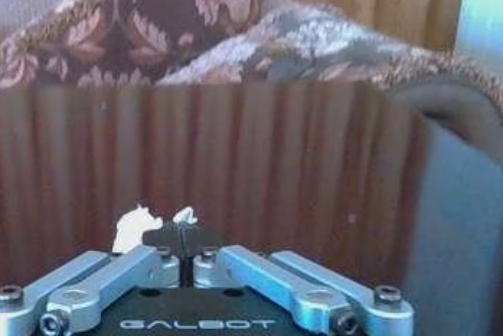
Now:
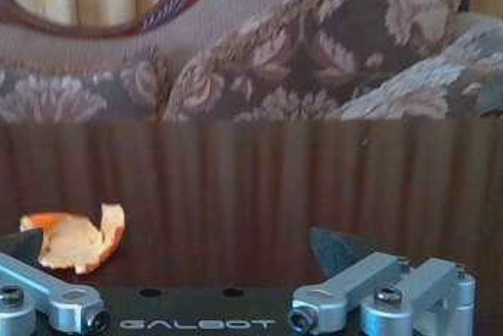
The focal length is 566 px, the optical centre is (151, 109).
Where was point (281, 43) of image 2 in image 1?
[96, 23]
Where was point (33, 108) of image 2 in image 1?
out of view
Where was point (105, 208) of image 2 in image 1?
out of view
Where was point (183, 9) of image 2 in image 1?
out of view
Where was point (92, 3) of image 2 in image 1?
out of view
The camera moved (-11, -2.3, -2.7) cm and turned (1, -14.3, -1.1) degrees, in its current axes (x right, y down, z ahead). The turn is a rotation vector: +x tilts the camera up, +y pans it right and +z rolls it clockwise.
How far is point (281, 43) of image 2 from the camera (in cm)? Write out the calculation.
Match in image 1: (96, 23)
Lens distortion: small
Without the rotation = (96, 23) rotated by (-1, 14.3, 1.1) degrees = (240, 33)
Disparity in x = 240 − 281 = -41 px
Pixels from centre = 240 − 151 = 89 px
Depth = (focal length × move right − pixels from centre × move ahead) / disparity = (566 × (-11) − 89 × (-2.7)) / (-41) = (-6226 − (-240.3)) / (-41) = -5985.7 / (-41) = 146.0 cm
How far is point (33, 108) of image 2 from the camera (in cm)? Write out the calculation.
Match in image 1: out of view, so can't triangulate
Depth by eye ≈ 155.7 cm
